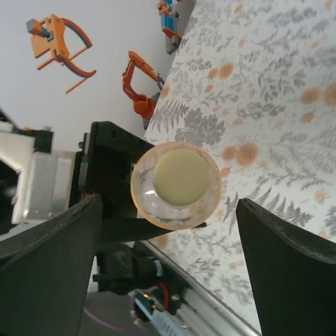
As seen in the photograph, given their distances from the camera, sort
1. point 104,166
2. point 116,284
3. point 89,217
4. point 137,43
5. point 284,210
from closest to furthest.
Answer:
1. point 89,217
2. point 104,166
3. point 284,210
4. point 116,284
5. point 137,43

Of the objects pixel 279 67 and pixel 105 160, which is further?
pixel 279 67

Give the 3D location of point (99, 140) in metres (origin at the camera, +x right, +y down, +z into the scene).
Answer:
(-0.056, -0.022, 0.228)

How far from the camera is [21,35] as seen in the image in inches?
24.60

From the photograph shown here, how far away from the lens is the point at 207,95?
0.640 metres

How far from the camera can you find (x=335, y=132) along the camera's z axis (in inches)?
15.73

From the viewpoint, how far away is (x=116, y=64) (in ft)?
2.536

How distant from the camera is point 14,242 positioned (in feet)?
0.277

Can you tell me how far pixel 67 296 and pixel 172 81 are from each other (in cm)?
73.6

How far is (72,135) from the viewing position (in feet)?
2.450

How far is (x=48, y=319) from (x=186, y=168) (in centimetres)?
8.6

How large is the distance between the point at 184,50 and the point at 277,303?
0.769 metres

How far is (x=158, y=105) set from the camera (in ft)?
2.596

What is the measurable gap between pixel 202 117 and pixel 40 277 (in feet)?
1.918

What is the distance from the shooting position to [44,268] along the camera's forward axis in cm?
8.3

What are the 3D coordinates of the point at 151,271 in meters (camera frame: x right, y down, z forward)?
(-0.033, 0.210, 0.560)

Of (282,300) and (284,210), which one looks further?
(284,210)
